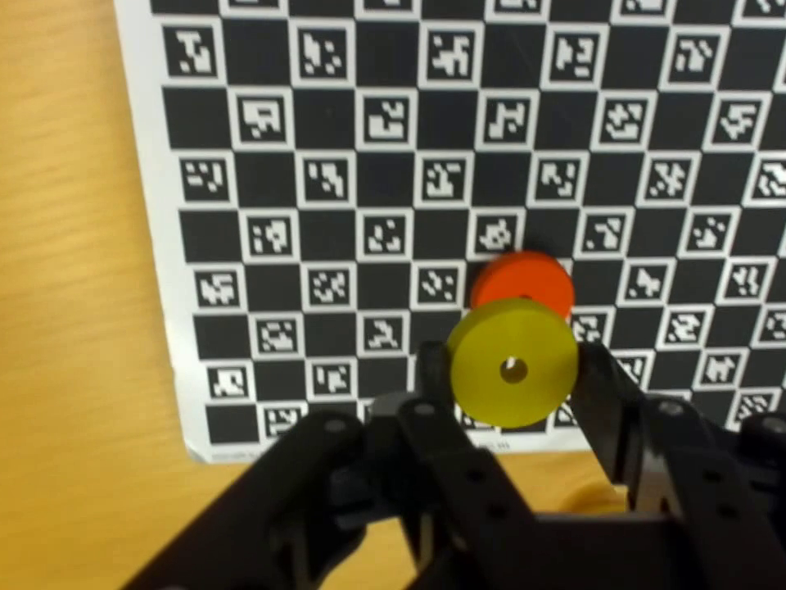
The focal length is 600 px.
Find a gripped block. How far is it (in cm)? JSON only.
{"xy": [513, 406], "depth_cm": 16.2}
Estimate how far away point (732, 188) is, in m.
0.215
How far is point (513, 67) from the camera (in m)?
0.192
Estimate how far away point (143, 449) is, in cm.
25.1
